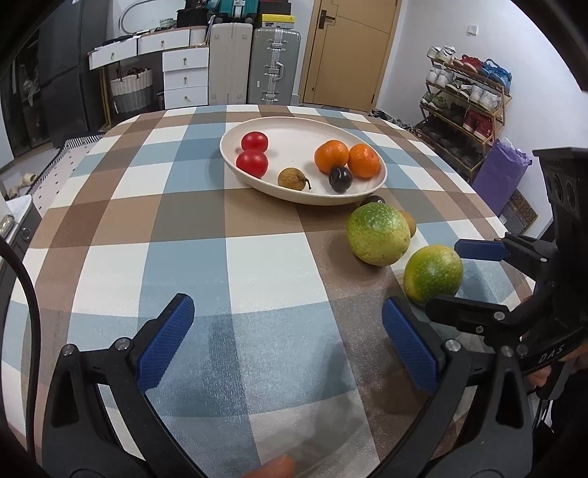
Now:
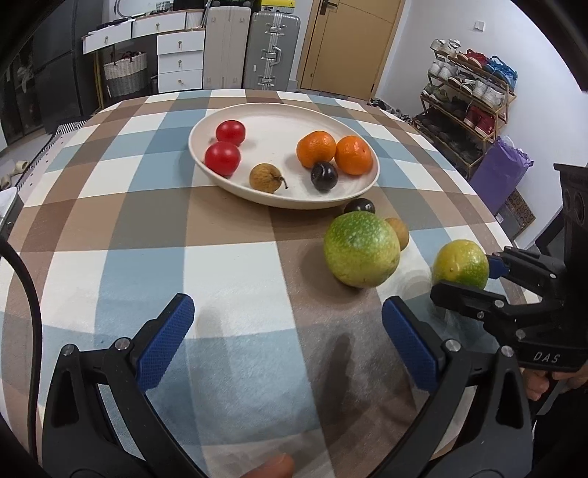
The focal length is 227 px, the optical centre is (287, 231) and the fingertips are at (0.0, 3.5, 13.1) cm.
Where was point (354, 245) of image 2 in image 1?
[374, 227]
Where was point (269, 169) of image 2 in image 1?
[295, 172]
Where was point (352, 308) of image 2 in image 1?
[374, 285]
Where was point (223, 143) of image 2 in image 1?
[252, 151]
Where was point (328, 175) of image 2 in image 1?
[344, 178]
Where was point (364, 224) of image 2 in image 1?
[380, 210]
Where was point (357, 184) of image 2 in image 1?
[368, 185]
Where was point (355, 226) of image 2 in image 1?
[372, 212]
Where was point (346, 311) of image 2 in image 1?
[369, 287]
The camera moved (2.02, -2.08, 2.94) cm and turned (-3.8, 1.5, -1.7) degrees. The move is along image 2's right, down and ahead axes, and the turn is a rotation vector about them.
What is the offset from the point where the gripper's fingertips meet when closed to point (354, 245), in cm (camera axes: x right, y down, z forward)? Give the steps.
In image 1: (374, 227)
Lens distortion: small
Without the rotation = (374, 227) rotated by (3.8, -1.5, 1.7) degrees = (368, 214)
Shift in y = 214 - 245 = -31 px
Pixels from centre = 214 - 231 = -17 px
Depth = (focal length · move down - pixels from centre · move ahead) / shift = (227 · (-2.08) - (-17) · 2.94) / (-31) = (-472.16 - (-49.98)) / (-31) = -422.18 / (-31) = 13.6 cm
Right of the camera ≈ 4.2 cm
Down from the camera ≈ 0.9 cm
From the fingertips = (right, down, depth) - fingertips = (4.2, 0.9, 13.6) - (0.0, 3.5, 13.1) = (4.2, -2.6, 0.5) cm
Would the fingertips close on that exact spot? no
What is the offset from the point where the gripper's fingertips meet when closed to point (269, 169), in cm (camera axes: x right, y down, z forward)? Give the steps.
In image 1: (295, 172)
Lens distortion: small
Without the rotation = (295, 172) rotated by (3.8, -1.5, 1.7) degrees = (291, 156)
Shift in x = 291 - 269 = 22 px
Pixels from centre = 291 - 287 = 4 px
Depth = (focal length · move right - pixels from centre · move ahead) / shift = (227 · 2.02 - 4 · 2.94) / 22 = (458.54 - 11.76) / 22 = 446.78 / 22 = 20.3 cm
Right of the camera ≈ -1.6 cm
Down from the camera ≈ -5.7 cm
From the fingertips = (right, down, depth) - fingertips = (-1.6, -5.7, 20.3) - (0.0, 3.5, 13.1) = (-1.6, -9.2, 7.2) cm
Would the fingertips close on that exact spot? no
